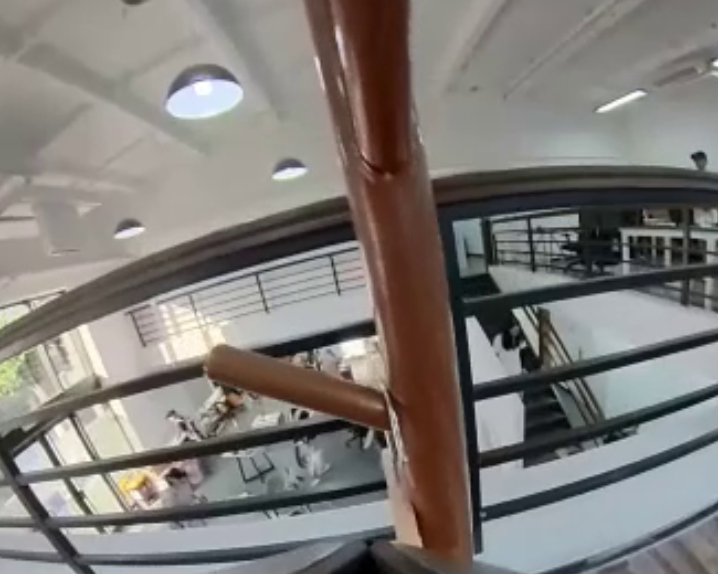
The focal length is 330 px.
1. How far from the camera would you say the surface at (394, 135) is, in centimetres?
Approx. 13.3 centimetres.
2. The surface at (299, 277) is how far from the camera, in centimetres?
Approx. 625.7 centimetres.
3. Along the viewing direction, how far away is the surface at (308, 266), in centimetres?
Approx. 621.8 centimetres.
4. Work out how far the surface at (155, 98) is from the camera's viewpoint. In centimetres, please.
Approx. 376.3 centimetres.
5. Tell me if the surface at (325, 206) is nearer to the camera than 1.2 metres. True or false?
True.
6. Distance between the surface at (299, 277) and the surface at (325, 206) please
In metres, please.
Approx. 5.775 metres.
